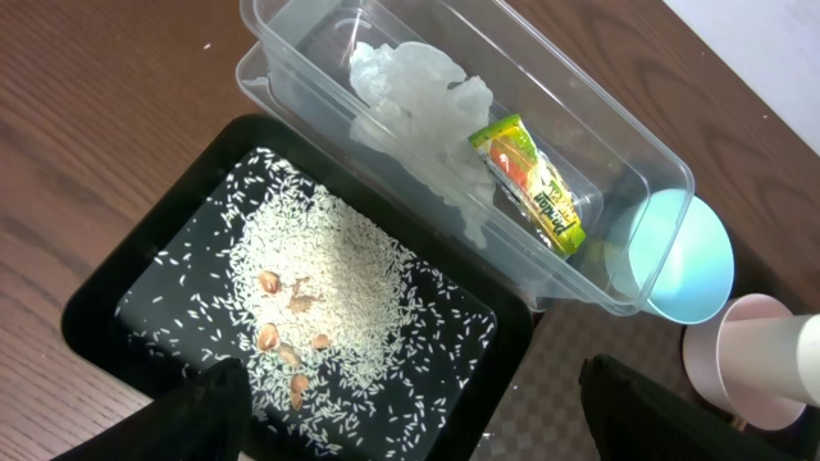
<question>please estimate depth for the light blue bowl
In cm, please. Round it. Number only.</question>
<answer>40</answer>
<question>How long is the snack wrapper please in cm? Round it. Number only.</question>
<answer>13</answer>
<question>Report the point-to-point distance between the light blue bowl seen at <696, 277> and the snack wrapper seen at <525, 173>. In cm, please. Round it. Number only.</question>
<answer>20</answer>
